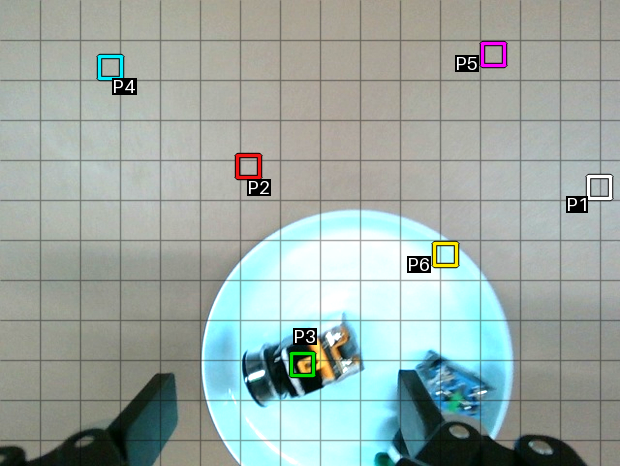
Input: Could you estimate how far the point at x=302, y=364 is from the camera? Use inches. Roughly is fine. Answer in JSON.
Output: {"result_in": 8}
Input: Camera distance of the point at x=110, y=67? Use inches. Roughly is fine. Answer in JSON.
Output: {"result_in": 10}
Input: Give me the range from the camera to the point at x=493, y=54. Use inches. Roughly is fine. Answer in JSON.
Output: {"result_in": 9}
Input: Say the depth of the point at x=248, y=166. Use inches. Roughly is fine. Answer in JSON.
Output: {"result_in": 10}
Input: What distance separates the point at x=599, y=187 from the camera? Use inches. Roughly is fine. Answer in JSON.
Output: {"result_in": 9}
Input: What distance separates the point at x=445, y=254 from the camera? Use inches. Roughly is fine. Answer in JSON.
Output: {"result_in": 9}
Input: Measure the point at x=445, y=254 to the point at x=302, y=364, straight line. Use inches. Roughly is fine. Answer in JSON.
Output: {"result_in": 4}
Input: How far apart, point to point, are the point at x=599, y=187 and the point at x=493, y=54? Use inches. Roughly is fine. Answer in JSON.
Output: {"result_in": 4}
